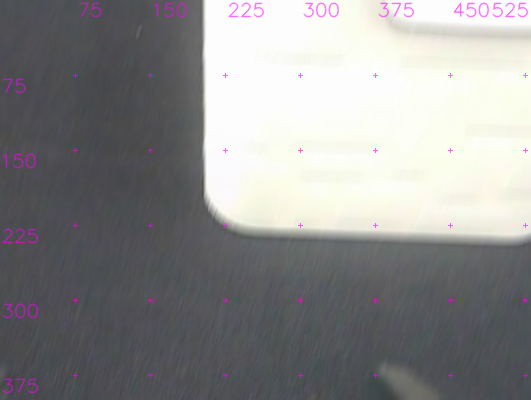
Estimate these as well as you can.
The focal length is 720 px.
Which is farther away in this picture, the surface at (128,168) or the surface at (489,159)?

surface at (128,168)

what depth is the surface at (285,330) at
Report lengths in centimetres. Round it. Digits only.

34

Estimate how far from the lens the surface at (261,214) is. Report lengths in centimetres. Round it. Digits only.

36

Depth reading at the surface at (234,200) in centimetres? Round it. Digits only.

36

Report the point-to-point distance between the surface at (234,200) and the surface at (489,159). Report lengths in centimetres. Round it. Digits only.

12

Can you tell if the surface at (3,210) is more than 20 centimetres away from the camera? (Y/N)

Y

